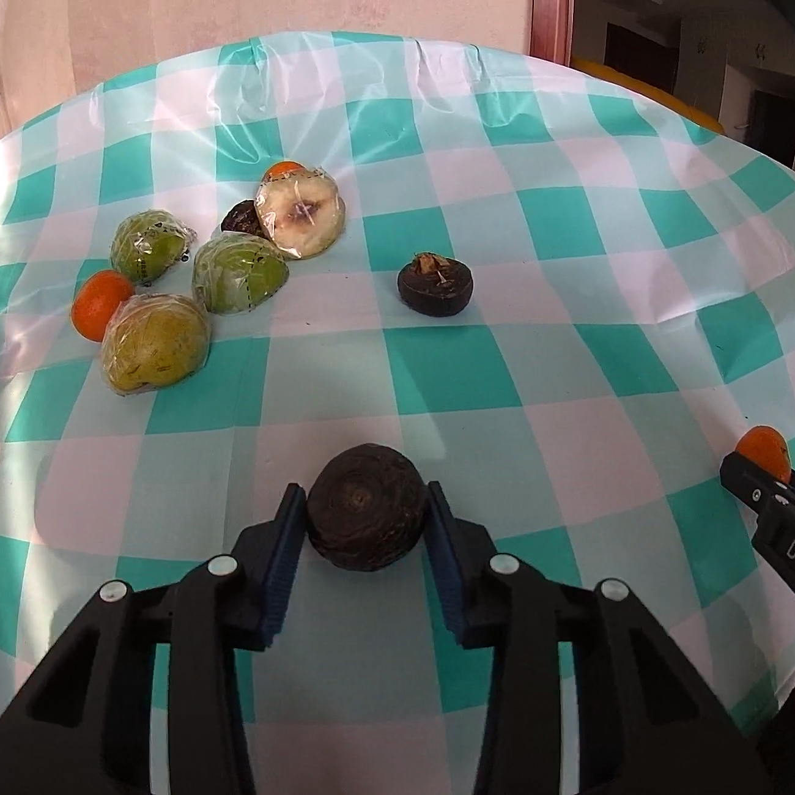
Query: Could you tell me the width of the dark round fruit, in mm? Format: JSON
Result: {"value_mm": 36}
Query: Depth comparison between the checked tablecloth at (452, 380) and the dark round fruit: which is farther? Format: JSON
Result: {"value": "checked tablecloth"}
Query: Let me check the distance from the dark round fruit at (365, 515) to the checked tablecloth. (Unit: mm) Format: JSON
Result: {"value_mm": 85}
